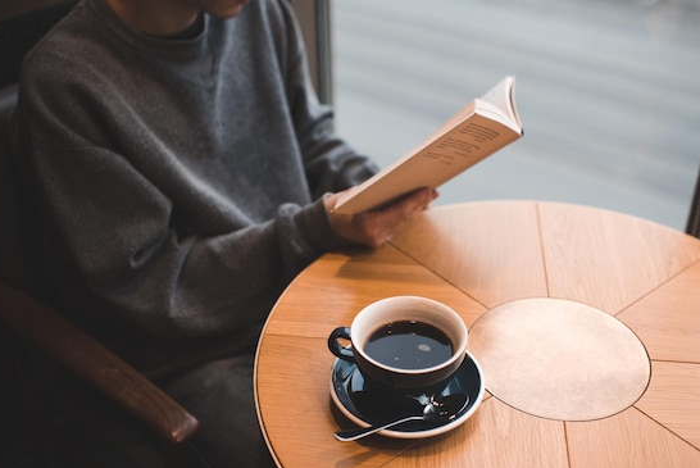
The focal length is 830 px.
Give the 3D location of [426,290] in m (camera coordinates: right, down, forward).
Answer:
(0.12, 0.09, 1.26)

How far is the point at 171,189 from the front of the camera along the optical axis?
1443 millimetres

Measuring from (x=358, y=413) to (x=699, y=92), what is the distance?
2.90 m

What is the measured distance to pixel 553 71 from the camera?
3.63 meters

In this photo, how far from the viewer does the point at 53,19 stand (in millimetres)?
1599

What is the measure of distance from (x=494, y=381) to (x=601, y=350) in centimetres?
17

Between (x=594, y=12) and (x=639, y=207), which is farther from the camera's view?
(x=594, y=12)

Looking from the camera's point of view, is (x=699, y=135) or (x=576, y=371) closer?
(x=576, y=371)

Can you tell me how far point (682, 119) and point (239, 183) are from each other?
2.29m

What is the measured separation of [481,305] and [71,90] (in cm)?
72

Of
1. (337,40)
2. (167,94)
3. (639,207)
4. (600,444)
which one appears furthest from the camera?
(337,40)

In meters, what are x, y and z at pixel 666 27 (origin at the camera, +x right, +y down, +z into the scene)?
(1.50, -0.98, 3.93)

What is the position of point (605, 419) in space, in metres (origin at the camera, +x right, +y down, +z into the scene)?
(0.32, 0.23, 1.04)

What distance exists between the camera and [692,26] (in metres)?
3.88

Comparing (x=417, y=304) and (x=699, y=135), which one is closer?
(x=417, y=304)

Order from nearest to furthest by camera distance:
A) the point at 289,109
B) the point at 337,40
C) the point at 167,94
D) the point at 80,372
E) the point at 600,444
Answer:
the point at 600,444, the point at 80,372, the point at 167,94, the point at 289,109, the point at 337,40

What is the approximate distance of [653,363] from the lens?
112 centimetres

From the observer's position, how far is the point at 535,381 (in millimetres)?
1093

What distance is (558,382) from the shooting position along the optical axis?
3.58ft

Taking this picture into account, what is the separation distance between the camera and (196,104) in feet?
4.94

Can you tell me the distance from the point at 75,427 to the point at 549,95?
2.50m

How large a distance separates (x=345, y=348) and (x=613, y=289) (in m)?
0.46

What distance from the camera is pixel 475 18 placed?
416cm
